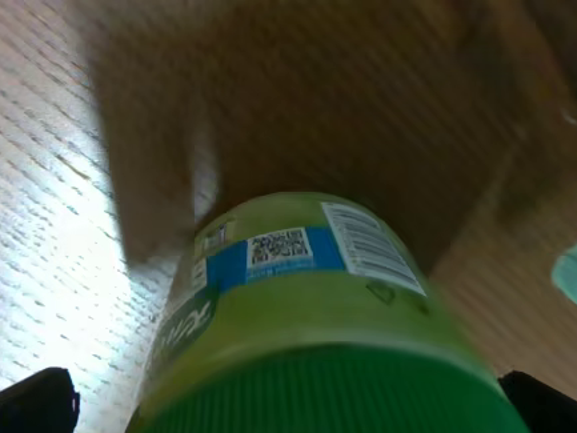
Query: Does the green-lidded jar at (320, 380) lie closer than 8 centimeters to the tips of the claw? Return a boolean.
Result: True
